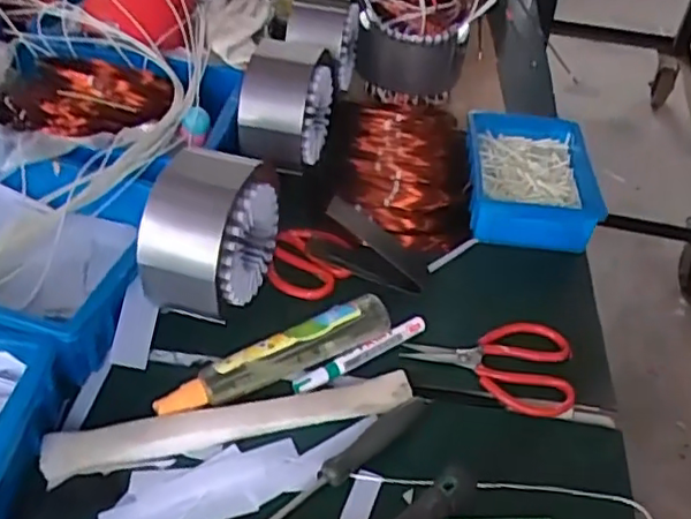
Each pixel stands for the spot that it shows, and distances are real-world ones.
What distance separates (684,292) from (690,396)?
252mm

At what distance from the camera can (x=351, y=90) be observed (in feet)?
3.099

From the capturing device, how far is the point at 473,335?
2.215 ft

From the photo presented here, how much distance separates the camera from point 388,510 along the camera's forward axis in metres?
0.549

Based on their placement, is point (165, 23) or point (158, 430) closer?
point (158, 430)

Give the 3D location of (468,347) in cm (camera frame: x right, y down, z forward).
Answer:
(11.6, 8.3, 66.2)

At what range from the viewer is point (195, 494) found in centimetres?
55.0

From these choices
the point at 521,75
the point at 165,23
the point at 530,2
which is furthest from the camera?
the point at 530,2

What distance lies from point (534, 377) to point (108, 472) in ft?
1.221

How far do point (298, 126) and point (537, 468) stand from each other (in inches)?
17.10

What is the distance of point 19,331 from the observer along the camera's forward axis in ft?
1.843

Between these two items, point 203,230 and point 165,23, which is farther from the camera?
point 165,23

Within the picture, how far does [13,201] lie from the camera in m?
0.740

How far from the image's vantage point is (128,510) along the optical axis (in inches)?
21.35

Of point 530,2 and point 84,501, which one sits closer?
point 84,501

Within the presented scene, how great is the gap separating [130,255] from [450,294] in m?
0.308

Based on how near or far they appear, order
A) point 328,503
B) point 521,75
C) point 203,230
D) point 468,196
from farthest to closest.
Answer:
1. point 521,75
2. point 468,196
3. point 203,230
4. point 328,503

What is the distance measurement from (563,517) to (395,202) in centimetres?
36.6

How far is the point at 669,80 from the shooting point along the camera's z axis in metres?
2.301

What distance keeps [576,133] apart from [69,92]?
23.34 inches

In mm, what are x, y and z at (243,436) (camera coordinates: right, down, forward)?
(-84, 147, 588)

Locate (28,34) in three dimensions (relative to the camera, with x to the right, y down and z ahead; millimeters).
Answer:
(-372, -264, 844)

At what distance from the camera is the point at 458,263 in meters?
0.748
